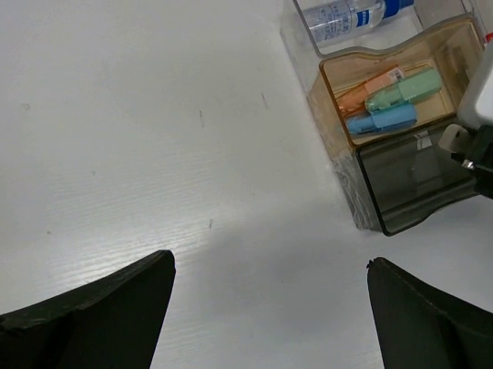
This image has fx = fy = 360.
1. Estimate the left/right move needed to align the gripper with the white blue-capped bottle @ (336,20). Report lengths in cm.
5.4 to the right
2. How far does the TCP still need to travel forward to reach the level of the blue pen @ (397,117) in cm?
22.8
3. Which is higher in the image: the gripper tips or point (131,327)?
the gripper tips
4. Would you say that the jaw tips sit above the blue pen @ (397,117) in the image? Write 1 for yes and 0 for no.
0
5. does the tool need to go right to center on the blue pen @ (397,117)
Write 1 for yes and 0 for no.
1
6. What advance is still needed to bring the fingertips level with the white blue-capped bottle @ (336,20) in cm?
28.3
